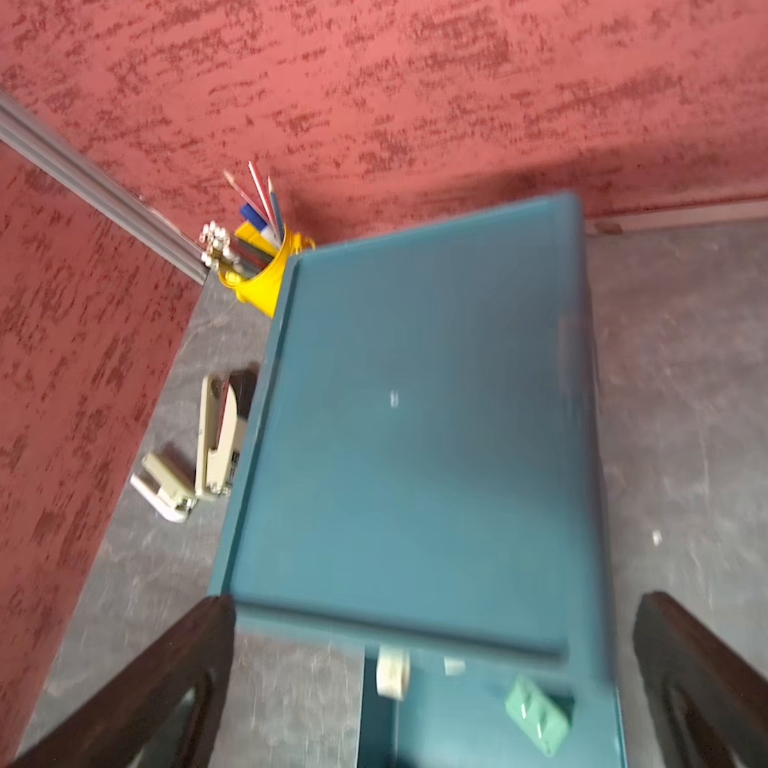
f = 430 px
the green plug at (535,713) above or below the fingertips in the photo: below
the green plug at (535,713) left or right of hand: right
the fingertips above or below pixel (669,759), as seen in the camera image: above
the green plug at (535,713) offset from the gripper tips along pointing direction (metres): 0.100
